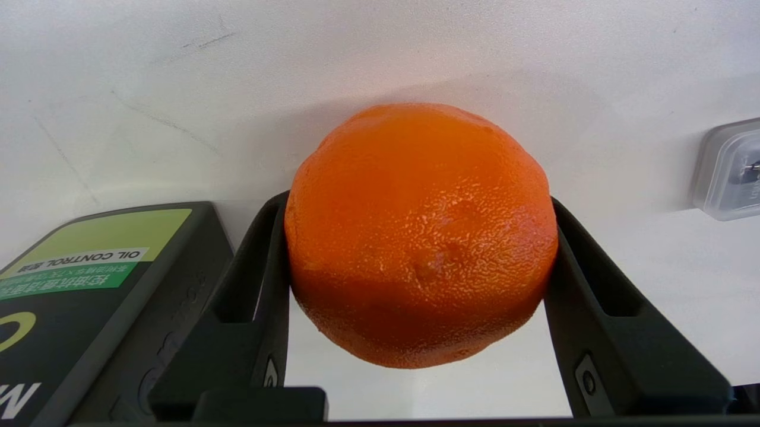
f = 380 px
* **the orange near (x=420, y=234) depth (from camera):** 3.1 inches
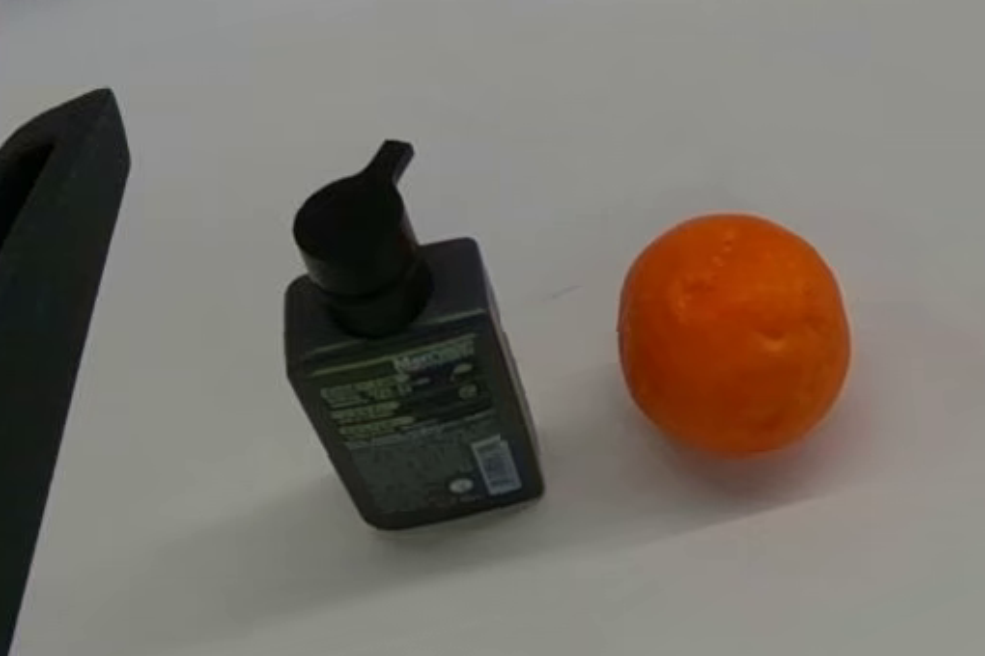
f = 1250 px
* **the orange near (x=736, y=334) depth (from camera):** 15.0 inches
